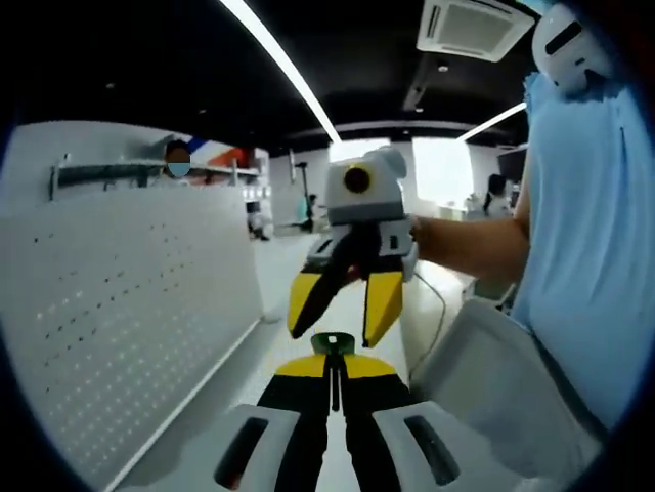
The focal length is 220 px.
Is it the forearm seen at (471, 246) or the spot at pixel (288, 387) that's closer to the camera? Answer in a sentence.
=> Weighing the forearm seen at (471, 246) against the spot at pixel (288, 387) for camera distance, the nearer is the spot at pixel (288, 387).
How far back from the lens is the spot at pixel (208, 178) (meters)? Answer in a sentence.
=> The spot at pixel (208, 178) is at a depth of 3.063 meters.
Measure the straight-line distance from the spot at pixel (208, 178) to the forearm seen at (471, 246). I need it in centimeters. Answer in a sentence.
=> The estimated distance from the forearm seen at (471, 246) to the spot at pixel (208, 178) is 377.5 centimeters.
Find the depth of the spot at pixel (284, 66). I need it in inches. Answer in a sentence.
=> The distance from the camera to the spot at pixel (284, 66) is 63.2 inches.
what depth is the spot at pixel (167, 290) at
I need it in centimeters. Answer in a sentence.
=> The spot at pixel (167, 290) lies at roughly 27.8 centimeters from the camera.
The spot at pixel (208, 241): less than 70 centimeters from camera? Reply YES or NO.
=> YES
